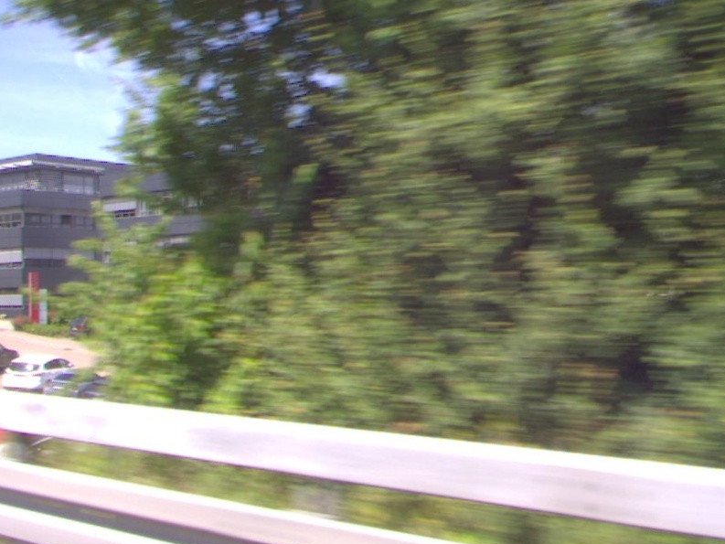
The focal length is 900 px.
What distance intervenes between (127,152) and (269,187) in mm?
3181

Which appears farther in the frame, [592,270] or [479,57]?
[479,57]

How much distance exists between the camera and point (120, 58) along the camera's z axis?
1039 cm

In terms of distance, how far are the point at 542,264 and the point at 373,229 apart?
1.81 metres

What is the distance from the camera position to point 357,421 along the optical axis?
6.64 meters

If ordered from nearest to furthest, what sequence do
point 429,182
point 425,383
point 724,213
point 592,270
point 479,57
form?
point 592,270 → point 724,213 → point 479,57 → point 425,383 → point 429,182

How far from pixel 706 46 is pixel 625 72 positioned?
512 millimetres

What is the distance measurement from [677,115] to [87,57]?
652 cm

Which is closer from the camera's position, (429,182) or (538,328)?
(538,328)

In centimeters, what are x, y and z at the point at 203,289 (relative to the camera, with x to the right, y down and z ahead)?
(-148, 16, 882)

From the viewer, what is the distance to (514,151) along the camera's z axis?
5.84m

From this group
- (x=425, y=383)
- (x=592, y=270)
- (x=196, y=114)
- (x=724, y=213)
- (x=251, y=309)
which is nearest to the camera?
(x=592, y=270)

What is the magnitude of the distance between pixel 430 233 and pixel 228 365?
138 inches

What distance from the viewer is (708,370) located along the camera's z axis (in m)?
5.32

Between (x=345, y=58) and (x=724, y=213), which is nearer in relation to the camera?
(x=724, y=213)

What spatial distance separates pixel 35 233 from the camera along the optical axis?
83297 millimetres

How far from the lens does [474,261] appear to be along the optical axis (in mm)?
6381

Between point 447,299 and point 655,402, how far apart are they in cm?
162

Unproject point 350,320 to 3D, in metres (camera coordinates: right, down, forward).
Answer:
(-0.08, 0.38, 7.30)

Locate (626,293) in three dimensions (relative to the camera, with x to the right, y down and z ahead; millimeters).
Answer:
(1737, 135, 5733)

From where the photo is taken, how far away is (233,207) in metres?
10.2

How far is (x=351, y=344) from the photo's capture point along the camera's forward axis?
6877 mm

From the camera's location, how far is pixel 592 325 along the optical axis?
18.6 feet
